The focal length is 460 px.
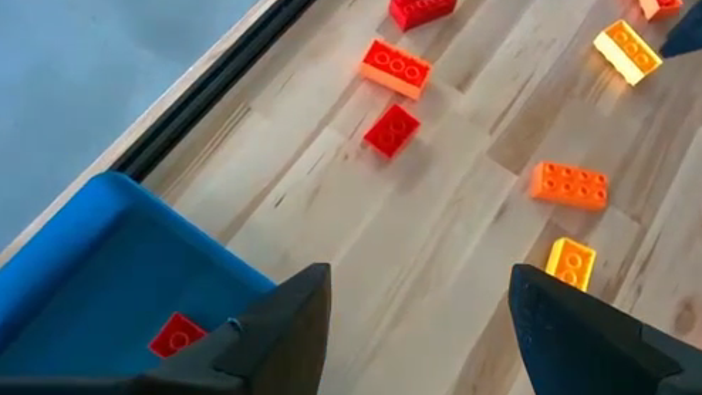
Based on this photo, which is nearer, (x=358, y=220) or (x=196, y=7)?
(x=358, y=220)

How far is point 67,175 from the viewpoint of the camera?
4.412 feet

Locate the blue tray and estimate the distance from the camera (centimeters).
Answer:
[85, 289], 38.6 centimeters

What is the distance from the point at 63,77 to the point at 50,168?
0.29 metres

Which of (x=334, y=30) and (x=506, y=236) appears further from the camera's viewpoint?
(x=334, y=30)

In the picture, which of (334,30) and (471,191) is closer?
(471,191)

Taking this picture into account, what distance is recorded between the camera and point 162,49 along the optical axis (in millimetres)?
1485

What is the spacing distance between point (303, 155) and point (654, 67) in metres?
0.37

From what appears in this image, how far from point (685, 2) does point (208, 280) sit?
606 millimetres

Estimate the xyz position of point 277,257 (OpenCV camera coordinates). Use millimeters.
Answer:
(-62, 52, 401)

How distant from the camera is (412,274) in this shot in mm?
400

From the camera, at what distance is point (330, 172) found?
16.83 inches

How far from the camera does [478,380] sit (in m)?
0.37

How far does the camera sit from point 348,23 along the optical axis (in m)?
0.48

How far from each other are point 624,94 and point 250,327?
1.695 ft

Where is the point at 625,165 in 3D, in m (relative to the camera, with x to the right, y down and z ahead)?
(0.277, -0.032, 0.441)

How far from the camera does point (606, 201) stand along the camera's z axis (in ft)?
1.40

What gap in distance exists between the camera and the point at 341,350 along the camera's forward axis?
1.239 feet
